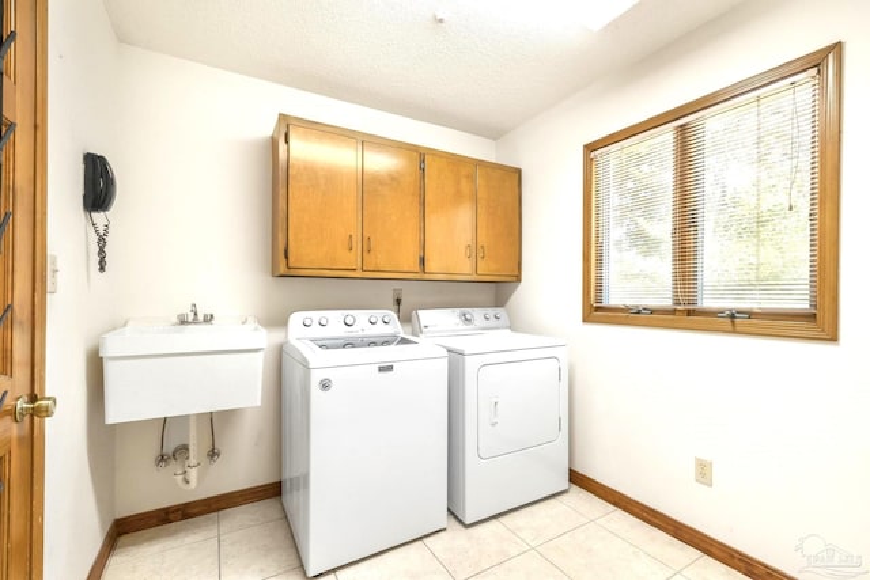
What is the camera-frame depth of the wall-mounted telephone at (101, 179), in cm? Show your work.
Edges: (99, 154), (99, 213)
Real size parallel to the image plane ≈ 23.0 cm
Size in pixels = 213 − 154 = 59 px
Focal length ≈ 380 px
Distance = focal length × real size ÷ size in pixels = 380 × 23.0 ÷ 59 = 148.1 cm
